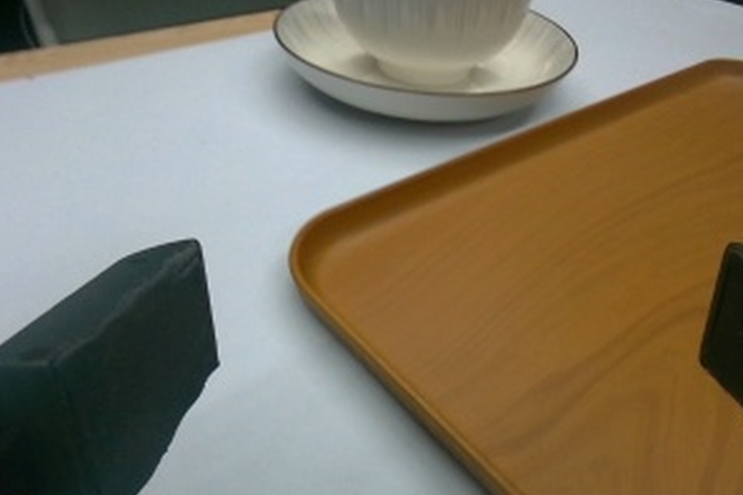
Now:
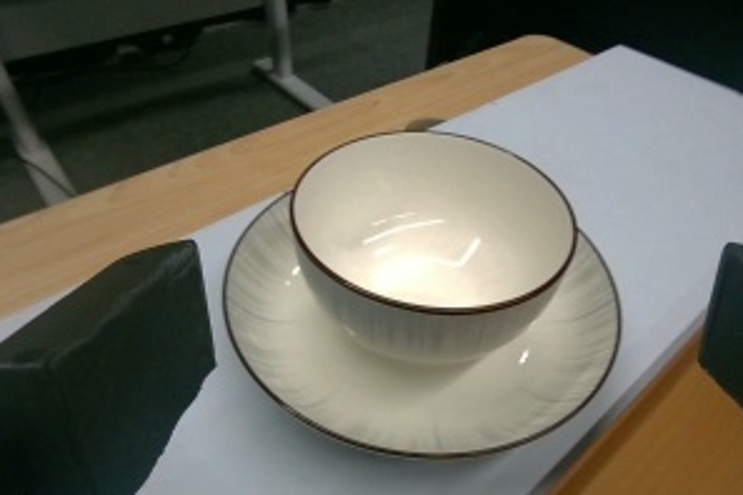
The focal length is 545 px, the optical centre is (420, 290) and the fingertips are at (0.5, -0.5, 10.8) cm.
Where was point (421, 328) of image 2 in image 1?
[420, 0]
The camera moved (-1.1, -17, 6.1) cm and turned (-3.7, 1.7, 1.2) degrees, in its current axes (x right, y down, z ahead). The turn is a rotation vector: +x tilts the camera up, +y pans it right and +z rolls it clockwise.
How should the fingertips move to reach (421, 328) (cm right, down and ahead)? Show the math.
Same point in image 1: (420, 0)
Lens distortion: small
Without the rotation = (420, 0) rotated by (3.7, -1.7, -1.2) degrees = (397, -47)
Disparity in y = -47 - 328 = -375 px
Pixels from centre = -47 - 290 = -337 px
Depth = (focal length × move down - pixels from centre × move ahead) / disparity = (545 × (-17) - (-337) × 6.1) / (-375) = (-9265 - (-2055.7)) / (-375) = -7209.3 / (-375) = 19.2 cm
Right of the camera = (x - centre x) × depth / focal length = (421 - 420) × 19.2 / 545 = 0.0 cm
Down from the camera = (y - centre y) × depth / focal length = (328 - 290) × 19.2 / 545 = 1.3 cm
Offset = (right, down, depth) - fingertips = (0.0, 1.3, 19.2) - (0.5, -0.5, 10.8) = (-0.5, 1.8, 8.4) cm
Between the fingers? no
